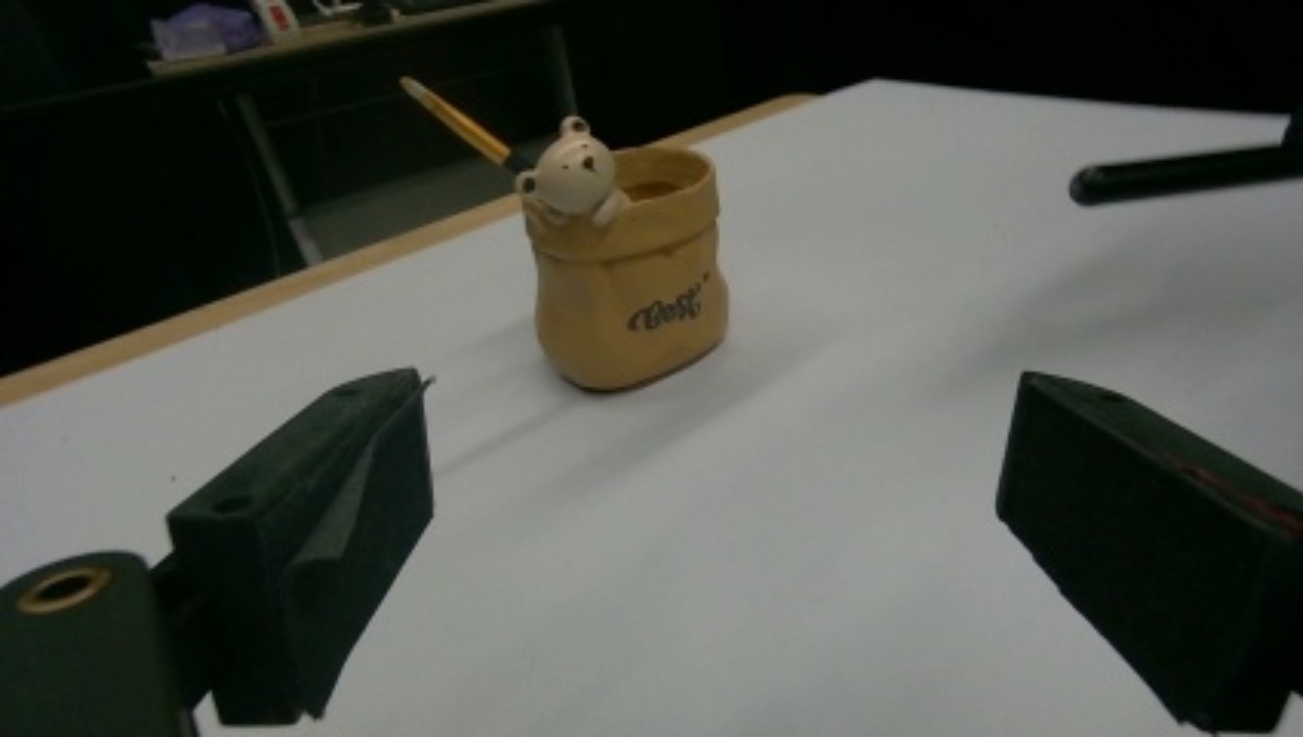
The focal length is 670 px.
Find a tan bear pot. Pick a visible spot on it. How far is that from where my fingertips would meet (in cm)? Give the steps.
Where the fingertips would meet: at (709, 414), depth ≈ 11.4 cm
Tan bear pot: at (631, 311), depth ≈ 25.4 cm
Ahead = object depth - fingertip depth = 25.4 - 11.4 = 14.0 cm
Right of the fingertips ≈ -1.8 cm
Down from the fingertips ≈ -3.0 cm
Straight-line distance = √(ahead² + right² + down²) = √(14.0² + (-1.8)² + (-3.0)²) = 14.4 cm
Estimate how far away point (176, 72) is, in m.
0.91
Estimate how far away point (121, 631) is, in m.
0.05
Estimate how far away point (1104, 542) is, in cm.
7.8
